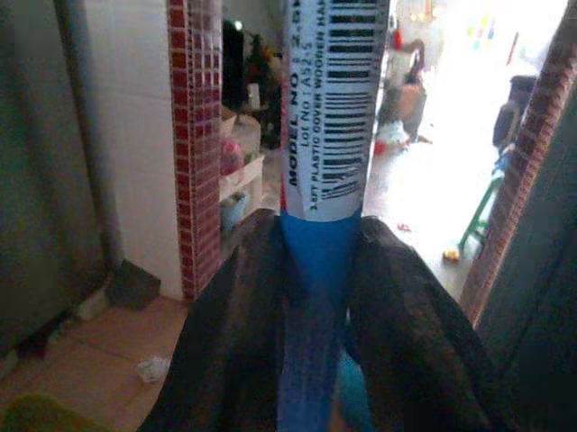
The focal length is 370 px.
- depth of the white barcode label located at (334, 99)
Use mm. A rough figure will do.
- 67 mm.
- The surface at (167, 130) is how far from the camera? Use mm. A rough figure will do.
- 1036 mm.
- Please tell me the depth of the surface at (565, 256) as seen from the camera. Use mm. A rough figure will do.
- 824 mm.
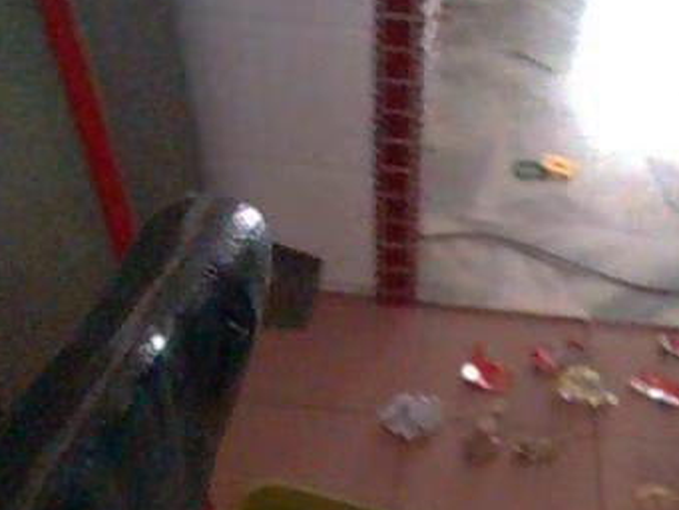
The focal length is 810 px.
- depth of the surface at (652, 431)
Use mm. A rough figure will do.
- 1121 mm.
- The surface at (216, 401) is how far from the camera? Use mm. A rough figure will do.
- 88 mm.
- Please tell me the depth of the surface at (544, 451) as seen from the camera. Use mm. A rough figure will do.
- 1101 mm.
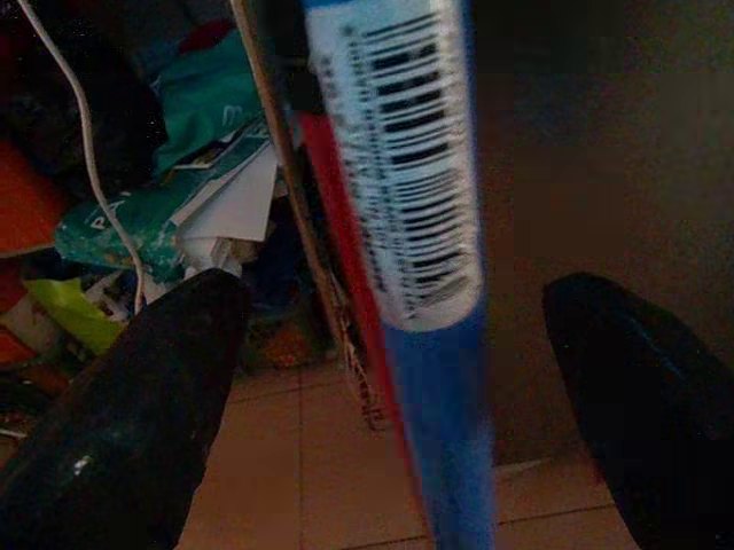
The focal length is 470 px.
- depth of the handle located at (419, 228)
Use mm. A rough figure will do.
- 71 mm.
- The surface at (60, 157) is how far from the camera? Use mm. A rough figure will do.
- 499 mm.
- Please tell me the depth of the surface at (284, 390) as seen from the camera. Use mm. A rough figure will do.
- 876 mm.
